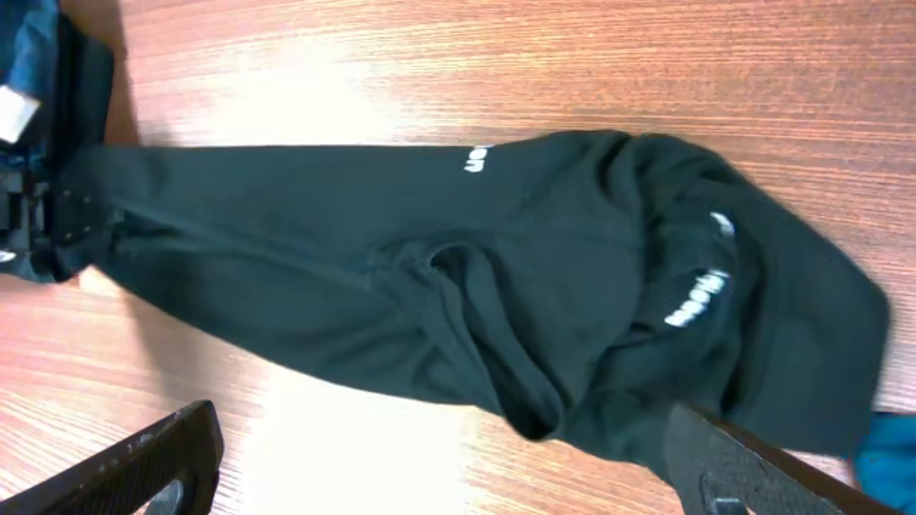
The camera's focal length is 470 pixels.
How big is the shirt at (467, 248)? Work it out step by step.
True size ≈ 60.6 cm
Edge pixels: (111, 145), (879, 369)
Size in the image = √((879 − 111)² + (369 − 145)²) = 800 px
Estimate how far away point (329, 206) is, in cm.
35.9
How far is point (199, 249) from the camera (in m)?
0.405
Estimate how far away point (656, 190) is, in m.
0.274
